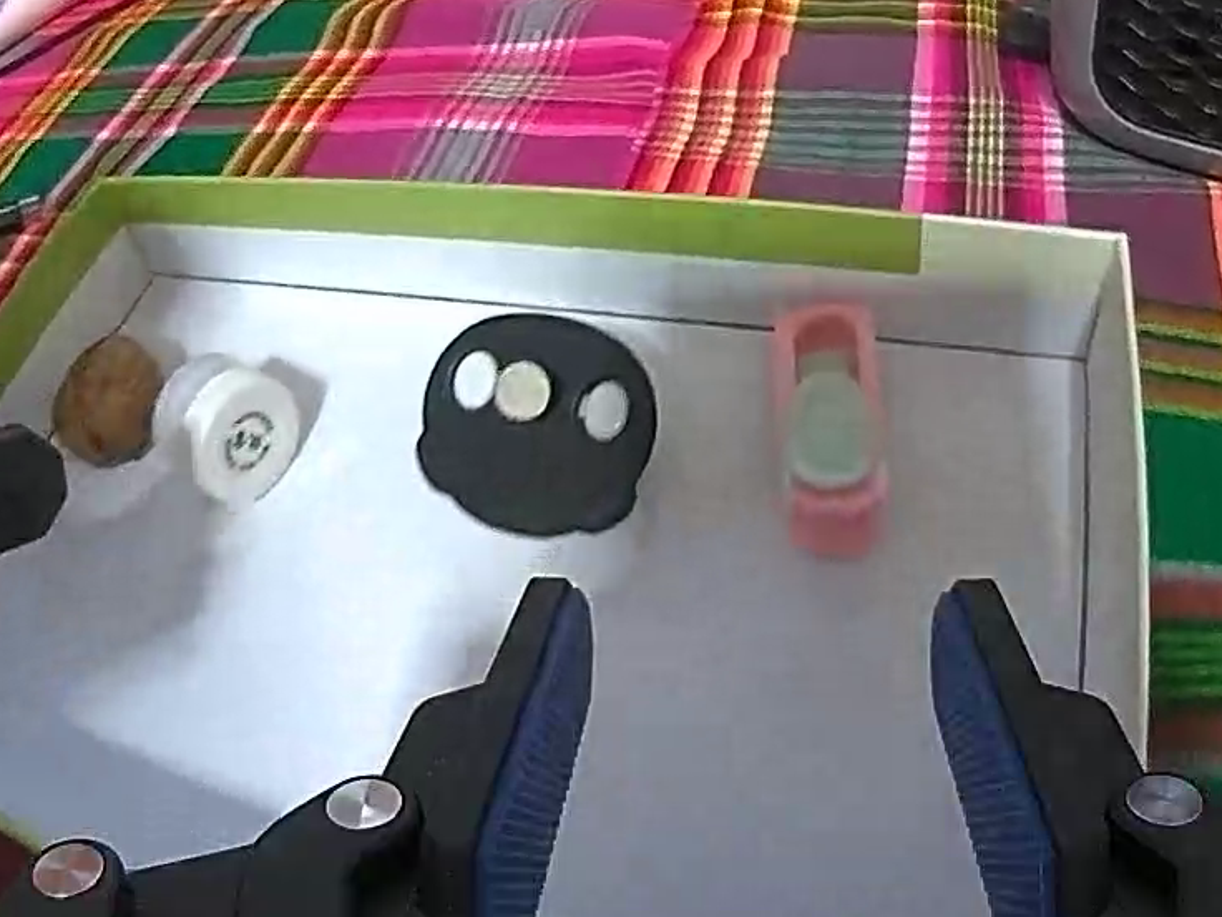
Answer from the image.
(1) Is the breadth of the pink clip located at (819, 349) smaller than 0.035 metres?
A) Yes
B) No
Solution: A
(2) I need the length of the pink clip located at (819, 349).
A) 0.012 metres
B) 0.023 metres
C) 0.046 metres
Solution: C
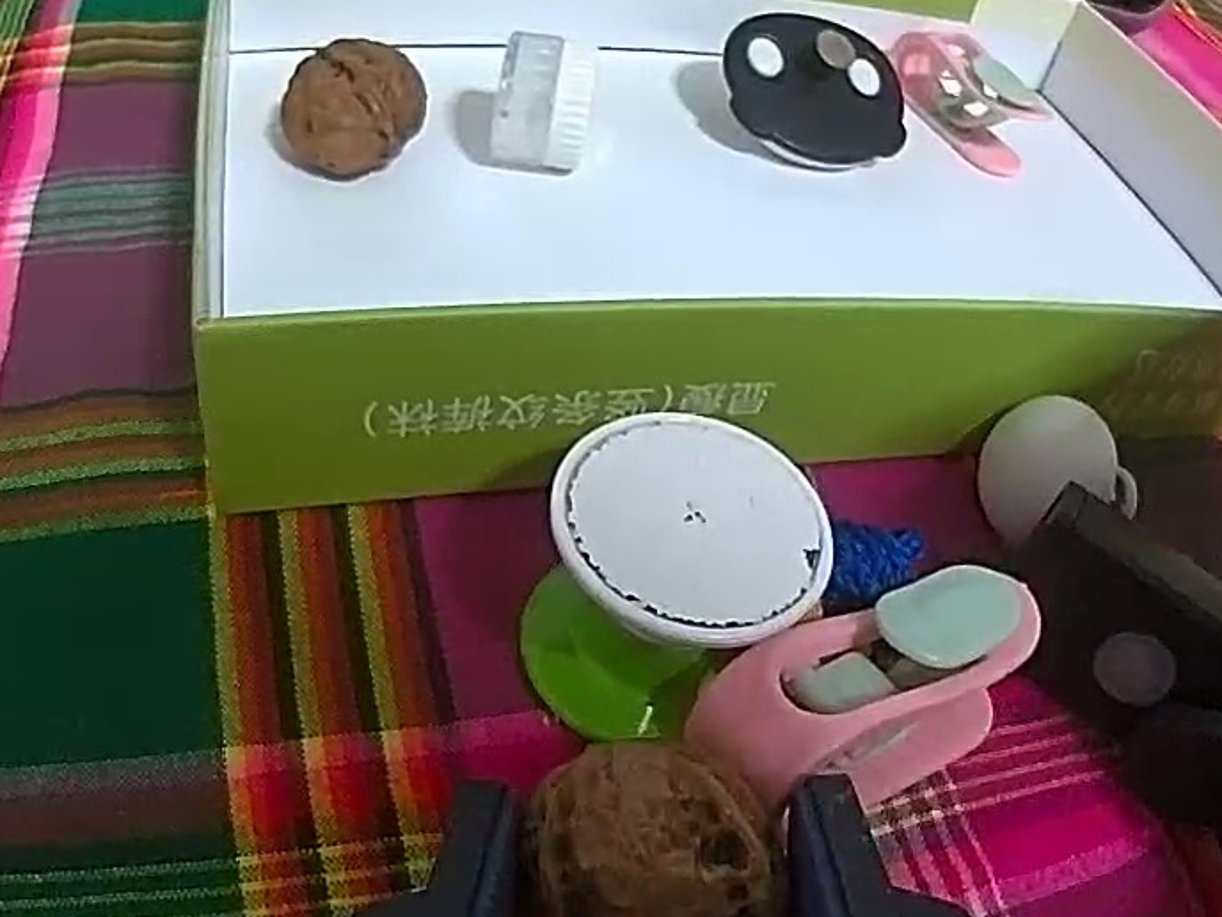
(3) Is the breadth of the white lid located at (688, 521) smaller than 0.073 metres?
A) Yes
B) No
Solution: A
